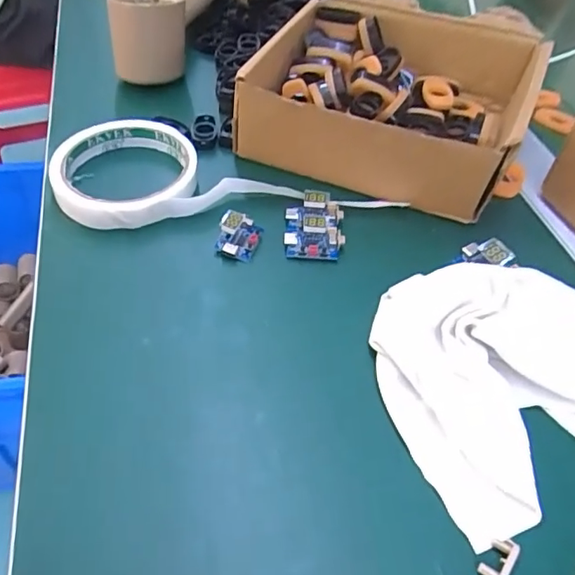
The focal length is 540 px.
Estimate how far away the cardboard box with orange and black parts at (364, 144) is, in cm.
35.7
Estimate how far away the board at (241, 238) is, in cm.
30.9
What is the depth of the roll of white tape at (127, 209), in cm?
34.4
